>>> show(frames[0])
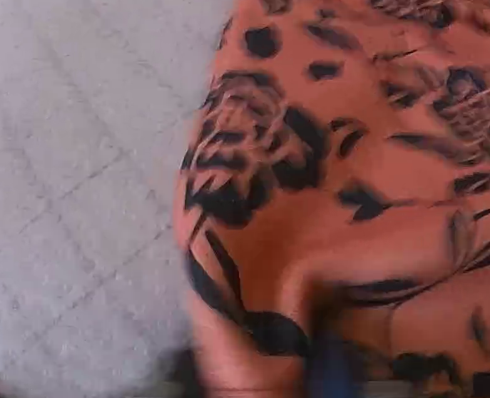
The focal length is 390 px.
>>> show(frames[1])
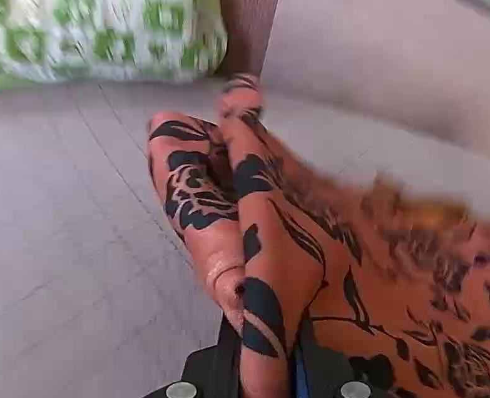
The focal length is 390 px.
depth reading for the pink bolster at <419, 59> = 0.44 m
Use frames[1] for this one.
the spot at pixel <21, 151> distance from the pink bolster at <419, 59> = 0.47 m
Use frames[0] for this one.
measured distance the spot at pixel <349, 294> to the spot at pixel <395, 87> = 0.10 m
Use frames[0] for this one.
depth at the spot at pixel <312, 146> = 0.13 m
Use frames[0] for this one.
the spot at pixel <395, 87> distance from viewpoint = 0.16 m
